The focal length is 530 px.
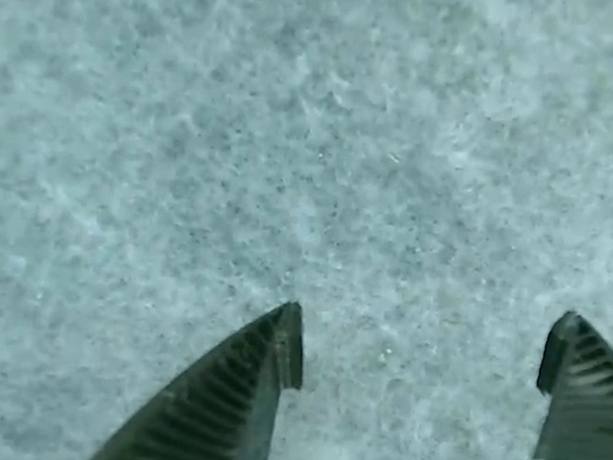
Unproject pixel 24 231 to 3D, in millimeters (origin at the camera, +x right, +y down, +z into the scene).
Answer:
(-67, 0, 132)

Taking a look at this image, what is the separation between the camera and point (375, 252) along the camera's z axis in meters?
0.132

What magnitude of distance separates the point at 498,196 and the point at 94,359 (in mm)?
108

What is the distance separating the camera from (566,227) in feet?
0.432

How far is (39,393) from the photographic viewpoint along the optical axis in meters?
0.136

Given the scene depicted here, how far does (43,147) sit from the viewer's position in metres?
0.131

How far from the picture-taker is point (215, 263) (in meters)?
0.133

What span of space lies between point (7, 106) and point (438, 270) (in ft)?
0.366

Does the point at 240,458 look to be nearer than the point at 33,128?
Yes

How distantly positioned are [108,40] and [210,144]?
3.4cm

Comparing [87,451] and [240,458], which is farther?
[87,451]

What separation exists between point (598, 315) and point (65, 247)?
5.31 inches

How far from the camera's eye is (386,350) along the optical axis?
134 mm

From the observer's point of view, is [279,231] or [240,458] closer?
[240,458]

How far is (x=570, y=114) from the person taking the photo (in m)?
0.129

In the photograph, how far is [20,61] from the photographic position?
0.425 feet

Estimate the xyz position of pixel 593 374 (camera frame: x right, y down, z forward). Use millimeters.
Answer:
(52, 26, 94)

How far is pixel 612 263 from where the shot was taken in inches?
5.20

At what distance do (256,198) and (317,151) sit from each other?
19 mm

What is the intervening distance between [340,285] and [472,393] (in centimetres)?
4.4

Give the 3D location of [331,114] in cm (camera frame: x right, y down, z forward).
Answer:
(0.6, -2.8, 13.0)
